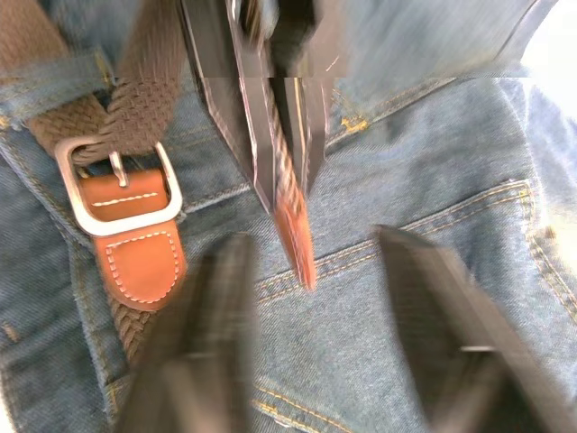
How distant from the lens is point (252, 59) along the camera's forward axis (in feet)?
0.291

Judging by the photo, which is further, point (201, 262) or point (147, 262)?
point (147, 262)

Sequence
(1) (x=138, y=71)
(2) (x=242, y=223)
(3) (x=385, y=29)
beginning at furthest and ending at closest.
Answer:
(3) (x=385, y=29) > (2) (x=242, y=223) > (1) (x=138, y=71)

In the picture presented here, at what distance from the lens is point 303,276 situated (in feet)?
0.379

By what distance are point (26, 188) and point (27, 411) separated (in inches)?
3.52

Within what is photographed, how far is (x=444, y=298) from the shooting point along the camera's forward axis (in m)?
0.066

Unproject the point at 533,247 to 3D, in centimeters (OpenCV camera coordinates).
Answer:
(13.9, 2.0, 19.8)

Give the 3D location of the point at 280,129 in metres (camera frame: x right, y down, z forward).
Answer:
(-0.002, -0.023, 0.100)

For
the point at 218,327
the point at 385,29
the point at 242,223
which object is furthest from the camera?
the point at 385,29

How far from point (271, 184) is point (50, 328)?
0.367 ft

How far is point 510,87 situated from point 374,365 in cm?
19.3

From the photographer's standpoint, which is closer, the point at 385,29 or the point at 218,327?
the point at 218,327

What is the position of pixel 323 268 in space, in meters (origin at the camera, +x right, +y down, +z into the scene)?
(0.019, 0.031, 0.194)

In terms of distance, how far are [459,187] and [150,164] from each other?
17.4cm

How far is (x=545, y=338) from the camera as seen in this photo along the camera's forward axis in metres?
0.187

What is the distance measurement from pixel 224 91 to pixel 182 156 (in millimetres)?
95

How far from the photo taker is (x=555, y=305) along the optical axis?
192 millimetres

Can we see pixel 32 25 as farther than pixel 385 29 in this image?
No

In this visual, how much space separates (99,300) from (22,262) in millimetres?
37

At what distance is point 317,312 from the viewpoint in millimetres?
187

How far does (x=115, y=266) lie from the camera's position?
0.144 metres

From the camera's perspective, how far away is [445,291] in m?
0.068

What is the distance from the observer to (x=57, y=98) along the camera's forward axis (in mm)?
147
